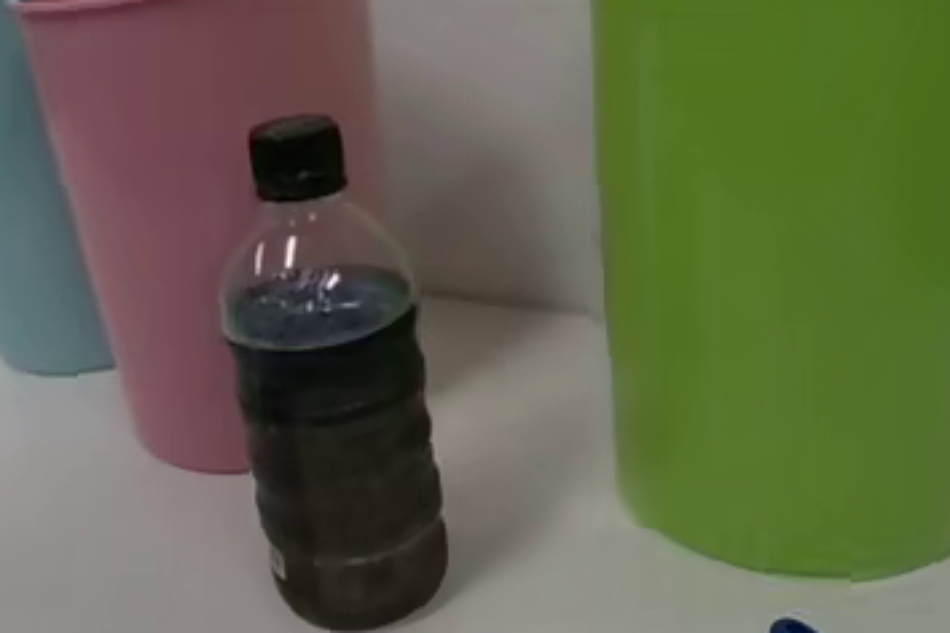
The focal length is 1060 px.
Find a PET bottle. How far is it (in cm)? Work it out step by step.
Location: (336, 384)
Endpoints: (281, 120), (379, 625)
Apparent span = sqrt((379 - 281)^2 + (625 - 120)^2) = 514 px
True span: about 18.5 cm
Depth = focal length * true span / apparent span = 1060 * 18.5 / 514 = 38.2 cm
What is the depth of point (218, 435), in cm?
49.2
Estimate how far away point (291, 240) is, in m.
0.347
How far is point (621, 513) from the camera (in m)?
0.436
